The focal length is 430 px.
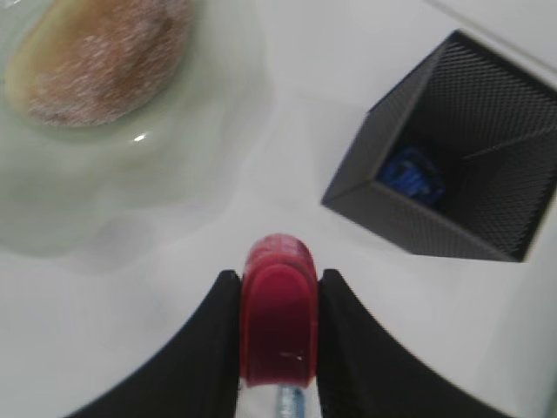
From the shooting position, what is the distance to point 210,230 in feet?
0.860

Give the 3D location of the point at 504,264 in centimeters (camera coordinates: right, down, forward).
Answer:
(14.5, 4.7, 27.9)

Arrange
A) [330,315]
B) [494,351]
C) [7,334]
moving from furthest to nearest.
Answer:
[494,351]
[7,334]
[330,315]

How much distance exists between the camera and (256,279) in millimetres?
103

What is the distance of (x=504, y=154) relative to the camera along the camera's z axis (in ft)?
0.725

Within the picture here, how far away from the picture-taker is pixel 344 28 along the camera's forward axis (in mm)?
282

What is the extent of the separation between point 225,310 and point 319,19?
237 mm

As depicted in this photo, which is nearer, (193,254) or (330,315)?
(330,315)

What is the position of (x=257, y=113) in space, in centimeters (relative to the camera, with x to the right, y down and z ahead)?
(-1.5, -5.0, 27.2)

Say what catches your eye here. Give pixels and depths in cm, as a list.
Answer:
- red pencil sharpener (278, 318): 10.3 cm

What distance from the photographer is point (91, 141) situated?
0.255 metres

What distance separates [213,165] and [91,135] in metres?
0.073

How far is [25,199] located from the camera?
0.253 meters

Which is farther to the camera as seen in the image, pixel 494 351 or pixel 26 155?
pixel 494 351

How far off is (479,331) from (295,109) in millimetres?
184

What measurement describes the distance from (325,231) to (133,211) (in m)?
0.118

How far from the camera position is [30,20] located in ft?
0.854

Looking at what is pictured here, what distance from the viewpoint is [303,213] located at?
10.58 inches
